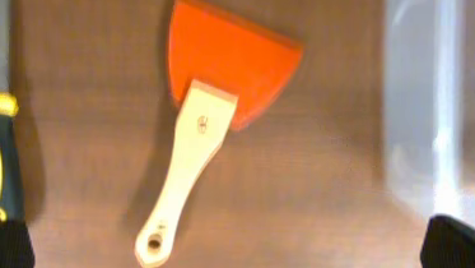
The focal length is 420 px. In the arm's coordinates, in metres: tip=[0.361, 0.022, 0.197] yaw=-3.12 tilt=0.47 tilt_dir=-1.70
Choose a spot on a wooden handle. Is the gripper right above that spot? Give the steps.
Wooden handle: at (208, 109)
Spot straight below the gripper: (208, 145)
Error right in the image ~ 0.000 m
Error up in the image ~ 0.024 m
Image right, in the arm's axes = (cos(yaw), sin(yaw)) = (cos(-3.12), sin(-3.12)) = (-1.000, -0.022)
Image up, in the arm's axes = (-sin(yaw), cos(yaw)) = (0.022, -1.000)
Move = error right * image right + error up * image up = 0.000 * (-1.000, -0.022) + 0.024 * (0.022, -1.000) = (0.001, -0.024) m
Goal = tip + move = (0.361, 0.022) + (0.001, -0.024) = (0.362, -0.002) m
Length of the move = sqrt(0.001**2 + (-0.024)**2) = 0.024 m
Lined up (within 0.02 m)? 0.024 >= 0.02, so no
